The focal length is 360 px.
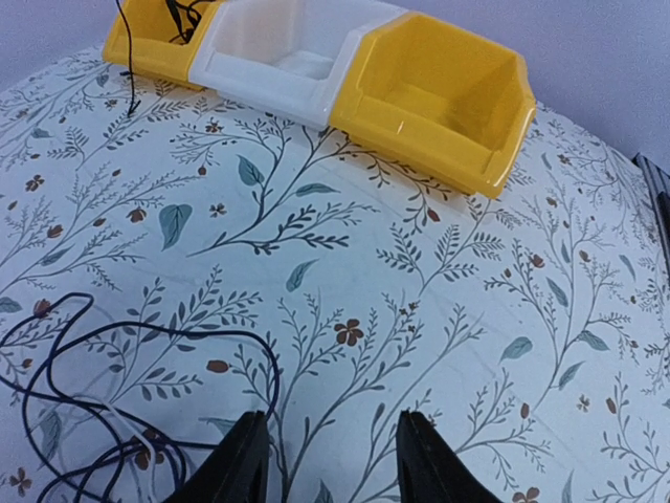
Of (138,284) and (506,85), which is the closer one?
(138,284)

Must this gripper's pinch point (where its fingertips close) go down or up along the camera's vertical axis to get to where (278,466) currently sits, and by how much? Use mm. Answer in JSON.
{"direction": "down", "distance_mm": 36}

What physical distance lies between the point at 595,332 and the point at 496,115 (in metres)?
0.18

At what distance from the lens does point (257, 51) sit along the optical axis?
0.955ft

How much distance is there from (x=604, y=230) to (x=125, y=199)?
0.38 m

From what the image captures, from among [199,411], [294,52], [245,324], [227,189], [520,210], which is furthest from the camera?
[294,52]

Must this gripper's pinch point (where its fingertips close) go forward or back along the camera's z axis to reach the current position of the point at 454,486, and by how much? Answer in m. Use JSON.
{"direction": "back", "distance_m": 0.038}

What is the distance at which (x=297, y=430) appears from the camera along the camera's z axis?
5.25 inches

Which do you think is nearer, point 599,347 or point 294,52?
point 599,347

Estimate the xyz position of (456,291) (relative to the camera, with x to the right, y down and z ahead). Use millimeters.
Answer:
(70, 25, 189)

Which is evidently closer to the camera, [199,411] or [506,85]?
[199,411]

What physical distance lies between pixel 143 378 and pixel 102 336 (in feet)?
0.10

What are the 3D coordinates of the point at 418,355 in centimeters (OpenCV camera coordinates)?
(4.1, 5.2, 16.2)

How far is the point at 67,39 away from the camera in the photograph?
1.087 ft

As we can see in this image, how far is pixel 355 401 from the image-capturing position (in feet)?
0.47

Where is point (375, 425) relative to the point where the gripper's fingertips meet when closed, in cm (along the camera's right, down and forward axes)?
(1.8, 2.5, 4.5)

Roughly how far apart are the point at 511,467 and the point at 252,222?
18.6 cm

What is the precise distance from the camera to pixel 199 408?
5.18 inches

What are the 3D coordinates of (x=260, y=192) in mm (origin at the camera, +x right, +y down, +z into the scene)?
(-44, -33, 213)

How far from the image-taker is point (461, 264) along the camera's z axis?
20.2 centimetres

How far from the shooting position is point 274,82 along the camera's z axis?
0.736ft

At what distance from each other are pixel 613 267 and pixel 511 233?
0.11 meters

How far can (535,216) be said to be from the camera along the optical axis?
24.5cm

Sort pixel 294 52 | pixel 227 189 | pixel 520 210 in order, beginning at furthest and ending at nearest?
pixel 294 52 → pixel 520 210 → pixel 227 189

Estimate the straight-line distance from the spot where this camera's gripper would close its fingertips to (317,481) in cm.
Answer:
5.0

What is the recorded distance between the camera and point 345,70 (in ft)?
0.70

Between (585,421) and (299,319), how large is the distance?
6.63 inches
